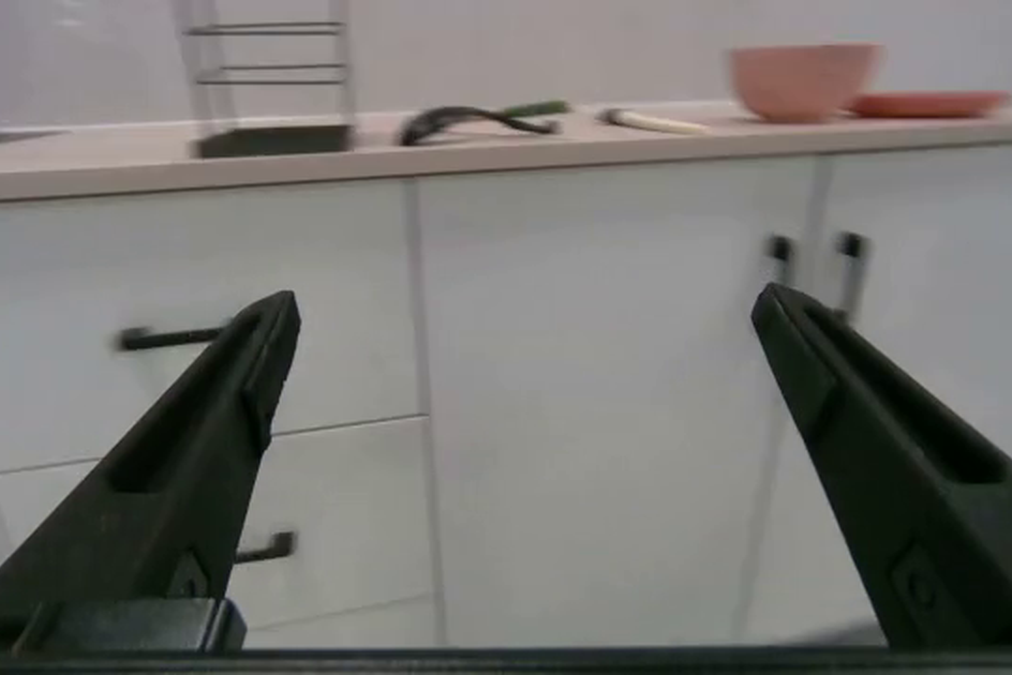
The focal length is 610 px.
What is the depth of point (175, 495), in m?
0.08
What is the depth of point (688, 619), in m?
0.78
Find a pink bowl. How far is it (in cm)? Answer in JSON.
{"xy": [795, 83], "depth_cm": 61.7}
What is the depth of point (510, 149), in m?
0.51
